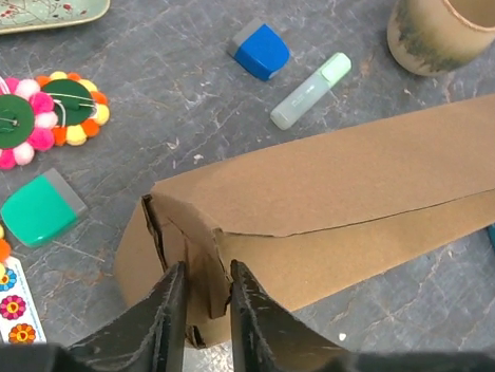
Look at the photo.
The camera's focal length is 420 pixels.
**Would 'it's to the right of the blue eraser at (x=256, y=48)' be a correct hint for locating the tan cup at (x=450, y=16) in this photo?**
yes

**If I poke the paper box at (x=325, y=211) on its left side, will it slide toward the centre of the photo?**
no

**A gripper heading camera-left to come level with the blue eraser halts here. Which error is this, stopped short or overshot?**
overshot

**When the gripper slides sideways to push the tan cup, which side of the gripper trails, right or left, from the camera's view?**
left

